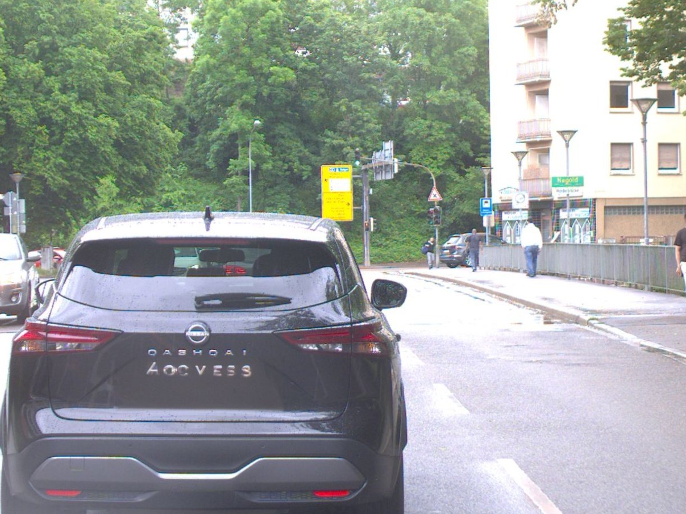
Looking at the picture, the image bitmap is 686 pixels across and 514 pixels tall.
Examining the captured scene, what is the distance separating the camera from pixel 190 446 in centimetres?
795

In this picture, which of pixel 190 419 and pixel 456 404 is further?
pixel 456 404

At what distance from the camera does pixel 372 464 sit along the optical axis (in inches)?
315

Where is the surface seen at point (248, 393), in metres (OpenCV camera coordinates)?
(-0.39, 0.56, 7.98)

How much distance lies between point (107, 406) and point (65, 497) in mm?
405

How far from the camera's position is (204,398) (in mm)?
7924

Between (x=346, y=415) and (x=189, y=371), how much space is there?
0.67 m

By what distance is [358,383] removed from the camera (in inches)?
315

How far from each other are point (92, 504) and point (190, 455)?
1.46ft

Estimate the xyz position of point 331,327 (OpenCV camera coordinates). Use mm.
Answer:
(-49, 289, 7994)

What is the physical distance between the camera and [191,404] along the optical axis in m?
7.92

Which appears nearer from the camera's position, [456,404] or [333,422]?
[333,422]

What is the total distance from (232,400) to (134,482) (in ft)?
1.69

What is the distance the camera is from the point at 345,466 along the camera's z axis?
7.92 m

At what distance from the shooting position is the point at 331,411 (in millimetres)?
8011

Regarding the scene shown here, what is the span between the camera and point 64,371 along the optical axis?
794 cm

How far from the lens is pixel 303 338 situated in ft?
26.0

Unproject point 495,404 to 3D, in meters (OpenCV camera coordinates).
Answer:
(1.35, 1.30, 17.30)

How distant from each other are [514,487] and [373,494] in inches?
153

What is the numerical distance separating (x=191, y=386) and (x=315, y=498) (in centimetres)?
68
